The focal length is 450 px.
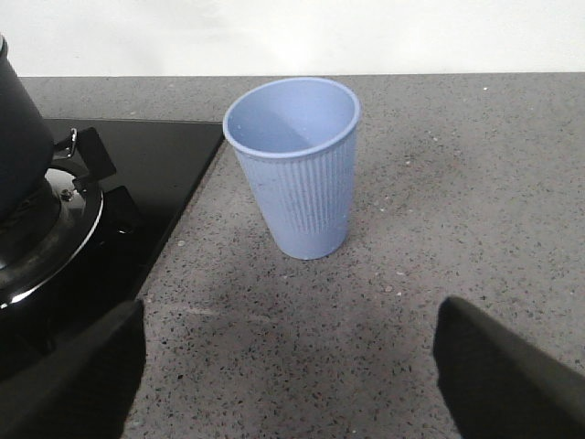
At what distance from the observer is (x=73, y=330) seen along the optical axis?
0.298 m

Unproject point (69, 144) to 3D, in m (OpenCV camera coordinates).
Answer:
(-0.183, -0.053, 0.364)

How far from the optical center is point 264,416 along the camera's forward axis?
24.9 cm

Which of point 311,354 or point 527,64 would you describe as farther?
point 527,64

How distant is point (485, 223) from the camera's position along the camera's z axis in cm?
32.5

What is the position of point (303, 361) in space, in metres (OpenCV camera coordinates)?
(0.004, 0.091, 0.268)

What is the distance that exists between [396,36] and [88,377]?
0.454m

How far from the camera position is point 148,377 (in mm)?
275

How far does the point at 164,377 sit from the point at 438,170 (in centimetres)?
25.8

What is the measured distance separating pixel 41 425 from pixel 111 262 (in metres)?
0.291

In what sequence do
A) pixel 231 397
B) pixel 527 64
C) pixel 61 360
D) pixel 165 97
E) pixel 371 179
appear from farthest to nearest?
pixel 165 97 > pixel 527 64 > pixel 371 179 > pixel 231 397 > pixel 61 360

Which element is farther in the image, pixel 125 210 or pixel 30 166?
pixel 125 210

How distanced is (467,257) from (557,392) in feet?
0.817

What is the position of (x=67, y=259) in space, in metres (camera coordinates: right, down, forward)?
(-0.172, 0.037, 0.339)

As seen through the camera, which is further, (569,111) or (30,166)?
(569,111)

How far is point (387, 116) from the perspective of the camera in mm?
434

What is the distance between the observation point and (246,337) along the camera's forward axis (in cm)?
28.5

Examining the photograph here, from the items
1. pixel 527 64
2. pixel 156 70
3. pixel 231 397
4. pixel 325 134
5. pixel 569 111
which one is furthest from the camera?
pixel 156 70

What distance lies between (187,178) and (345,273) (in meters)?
0.171

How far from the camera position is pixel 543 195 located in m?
0.337

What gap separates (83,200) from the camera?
1.250 feet

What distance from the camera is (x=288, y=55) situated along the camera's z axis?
49.8 centimetres

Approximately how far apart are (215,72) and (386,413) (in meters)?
0.427
